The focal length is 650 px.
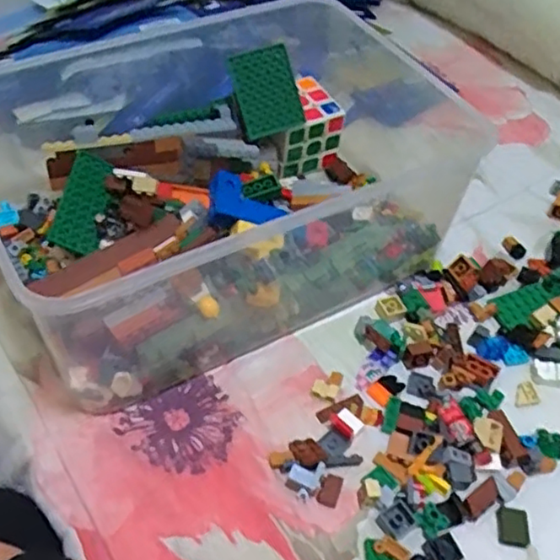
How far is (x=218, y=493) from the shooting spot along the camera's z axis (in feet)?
1.20

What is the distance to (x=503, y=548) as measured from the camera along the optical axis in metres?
0.35

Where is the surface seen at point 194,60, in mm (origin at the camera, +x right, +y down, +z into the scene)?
(-72, -184, 543)

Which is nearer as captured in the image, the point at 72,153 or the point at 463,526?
the point at 463,526

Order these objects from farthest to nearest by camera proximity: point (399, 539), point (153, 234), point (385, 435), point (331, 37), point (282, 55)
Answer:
point (331, 37) > point (282, 55) > point (153, 234) > point (385, 435) > point (399, 539)

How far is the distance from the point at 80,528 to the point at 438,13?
63.3 centimetres

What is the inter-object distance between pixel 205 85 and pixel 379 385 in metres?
0.30

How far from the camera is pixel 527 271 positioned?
50.0 centimetres

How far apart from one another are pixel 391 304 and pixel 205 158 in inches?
7.04

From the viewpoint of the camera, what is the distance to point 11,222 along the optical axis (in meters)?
0.48

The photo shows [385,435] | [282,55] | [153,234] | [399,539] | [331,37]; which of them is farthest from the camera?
[331,37]

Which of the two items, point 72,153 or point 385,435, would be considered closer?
point 385,435

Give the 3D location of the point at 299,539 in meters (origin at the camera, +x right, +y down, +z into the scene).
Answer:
(0.011, 0.140, 0.349)

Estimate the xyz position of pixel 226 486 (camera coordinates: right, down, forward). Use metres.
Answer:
(-0.031, 0.118, 0.369)

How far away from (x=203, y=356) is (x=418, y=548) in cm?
17.1

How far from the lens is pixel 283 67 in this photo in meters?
0.50

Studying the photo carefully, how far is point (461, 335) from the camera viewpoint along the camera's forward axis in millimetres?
452

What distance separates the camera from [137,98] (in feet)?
1.78

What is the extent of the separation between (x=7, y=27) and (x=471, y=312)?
588 mm

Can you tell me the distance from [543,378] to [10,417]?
0.34 metres

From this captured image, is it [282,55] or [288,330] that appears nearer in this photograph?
[288,330]

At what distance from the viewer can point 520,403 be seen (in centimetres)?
41.9

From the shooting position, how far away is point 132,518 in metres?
0.36
